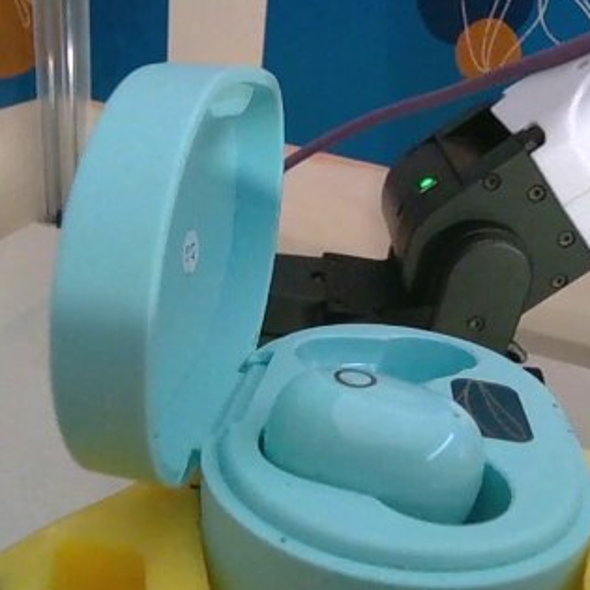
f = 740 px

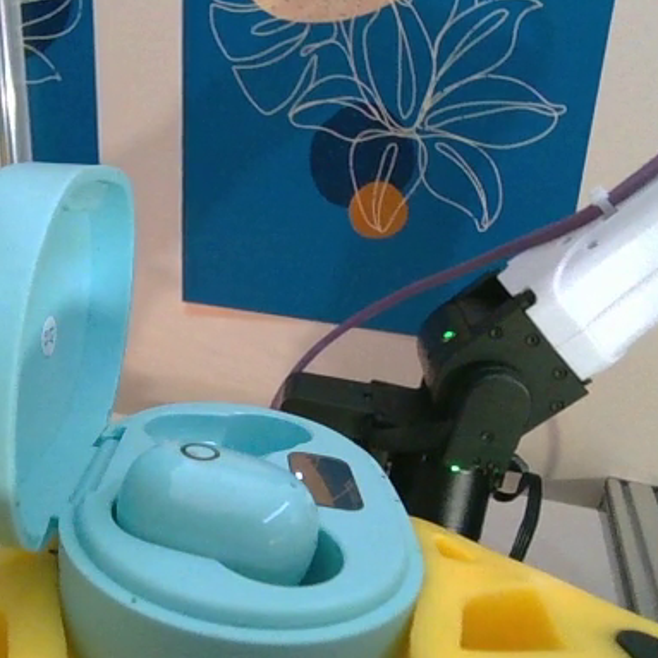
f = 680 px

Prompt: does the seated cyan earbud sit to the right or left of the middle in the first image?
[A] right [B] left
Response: [A] right

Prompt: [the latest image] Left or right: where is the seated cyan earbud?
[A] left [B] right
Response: [A] left

